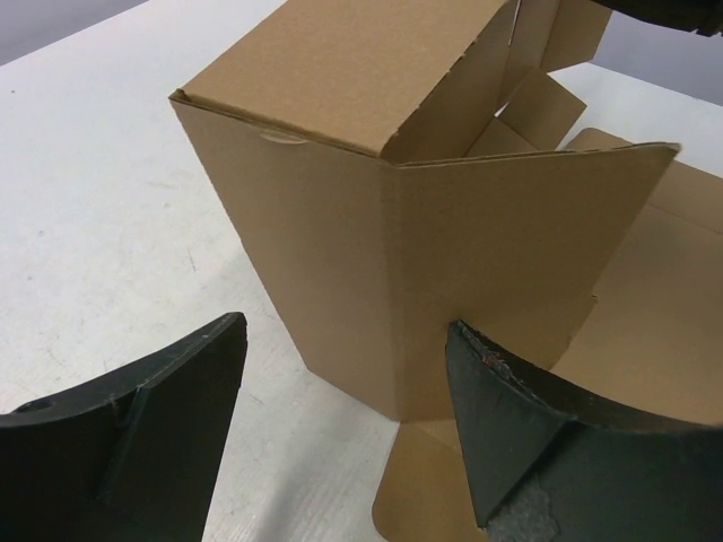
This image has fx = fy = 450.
Let me know the depth of point 485,289.
Answer:
~5.3 inches.
Find the distance between point 554,509 and the box near 372,225.
Answer:
~3.0 inches.
Let me check the distance from point 156,519 to point 522,232.
Answer:
~4.1 inches.
The box near 372,225 and point 554,509: which one is nearer to the camera?
Answer:
Point 554,509.
